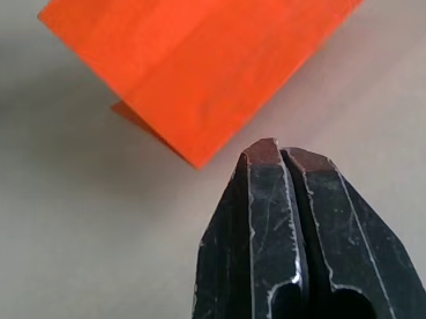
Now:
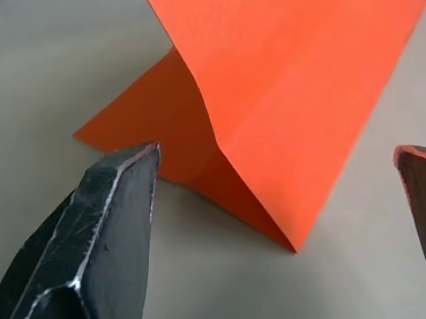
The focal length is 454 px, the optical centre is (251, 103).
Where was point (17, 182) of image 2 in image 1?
[7, 90]
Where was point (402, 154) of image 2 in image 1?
on the gripper
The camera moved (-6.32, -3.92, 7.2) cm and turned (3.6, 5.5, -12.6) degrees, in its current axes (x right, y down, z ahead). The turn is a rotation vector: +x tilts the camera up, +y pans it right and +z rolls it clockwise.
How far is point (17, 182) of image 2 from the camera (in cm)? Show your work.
Match in image 1: (7, 90)
Lens distortion: small
Without the rotation = (7, 90) rotated by (-3.6, -5.5, 12.6) degrees = (-45, 58)
Parallax in y = 58 - 182 = -124 px
Pixels from centre = 58 - 103 = -45 px
Depth = (focal length × move down - pixels from centre × move ahead) / parallax = (454 × (-3.92) - (-45) × 7.2) / (-124) = (-1779.68 - (-324)) / (-124) = -1455.68 / (-124) = 11.7 cm
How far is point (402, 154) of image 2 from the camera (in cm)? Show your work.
Match in image 1: it moves with the camera, so can't triangulate
Depth by eye ≈ 11.0 cm
